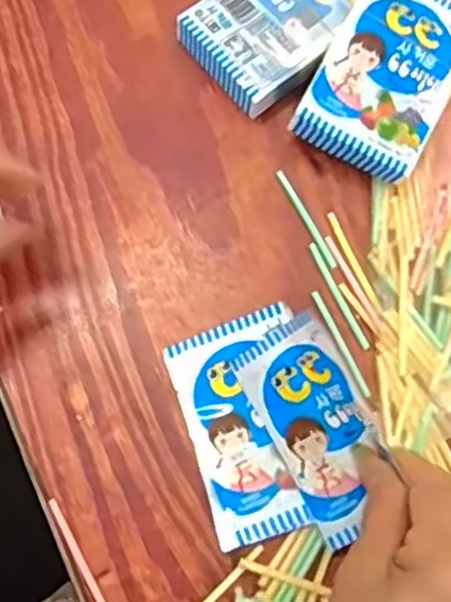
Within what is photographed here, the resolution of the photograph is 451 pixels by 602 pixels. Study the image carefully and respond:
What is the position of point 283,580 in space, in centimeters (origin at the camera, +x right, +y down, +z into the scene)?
(2.8, 13.5, 36.1)

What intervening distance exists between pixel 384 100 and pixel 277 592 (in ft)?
0.853

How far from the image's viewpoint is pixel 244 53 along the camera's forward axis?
1.362 ft

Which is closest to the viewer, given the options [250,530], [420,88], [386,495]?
[386,495]

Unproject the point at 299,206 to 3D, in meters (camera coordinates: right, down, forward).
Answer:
(0.042, -0.053, 0.417)

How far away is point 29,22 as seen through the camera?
442 mm

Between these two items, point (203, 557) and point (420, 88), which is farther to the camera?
point (420, 88)

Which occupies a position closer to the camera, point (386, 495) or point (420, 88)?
point (386, 495)

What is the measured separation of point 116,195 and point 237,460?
6.28 inches

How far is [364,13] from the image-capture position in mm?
401

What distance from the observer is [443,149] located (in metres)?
0.415

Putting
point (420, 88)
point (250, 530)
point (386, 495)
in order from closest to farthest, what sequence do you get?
1. point (386, 495)
2. point (250, 530)
3. point (420, 88)

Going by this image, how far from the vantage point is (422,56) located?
0.404 m

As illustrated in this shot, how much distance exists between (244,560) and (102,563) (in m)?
0.070

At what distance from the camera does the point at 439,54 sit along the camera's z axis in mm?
406

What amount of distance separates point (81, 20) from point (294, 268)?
201 millimetres

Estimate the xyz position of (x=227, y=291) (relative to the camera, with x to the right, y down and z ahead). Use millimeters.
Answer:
(1, -5, 404)

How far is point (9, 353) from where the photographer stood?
38.6 centimetres

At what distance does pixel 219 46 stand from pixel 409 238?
0.152 m

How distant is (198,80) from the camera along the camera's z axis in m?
0.434

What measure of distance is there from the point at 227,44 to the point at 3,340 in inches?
8.08

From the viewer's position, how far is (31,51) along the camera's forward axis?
0.436 meters

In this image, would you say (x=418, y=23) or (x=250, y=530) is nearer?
(x=250, y=530)
